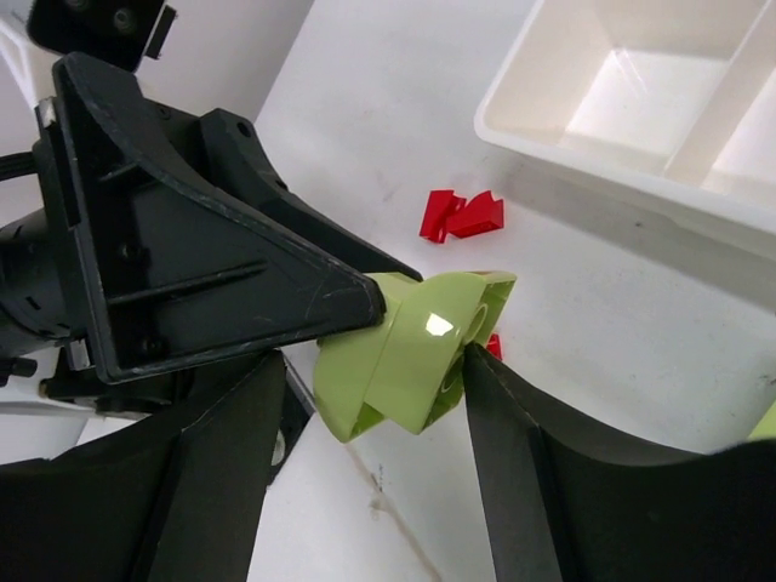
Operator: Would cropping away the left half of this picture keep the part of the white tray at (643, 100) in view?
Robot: yes
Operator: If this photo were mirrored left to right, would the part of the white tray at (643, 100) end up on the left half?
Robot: yes
